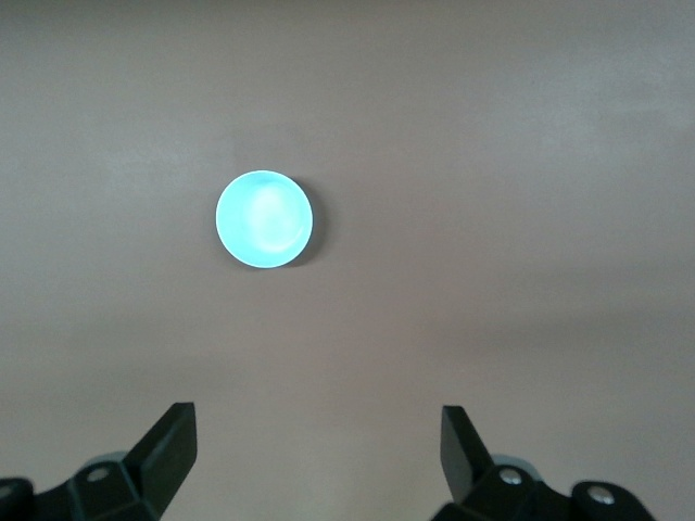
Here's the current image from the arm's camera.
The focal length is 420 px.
Operator: What move in the plane normal to the approach direction makes the tool tip face the blue bowl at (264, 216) head-on?
1. right 0.10 m, then down 0.07 m
2. left 0.10 m, then up 0.07 m
3. right 0.10 m, then up 0.07 m
4. left 0.10 m, then down 0.07 m
Robot: 2
Operator: Is the blue bowl still farther away than 0.8 m along the line the tool tip is pointing?
1. No
2. Yes
Robot: 1
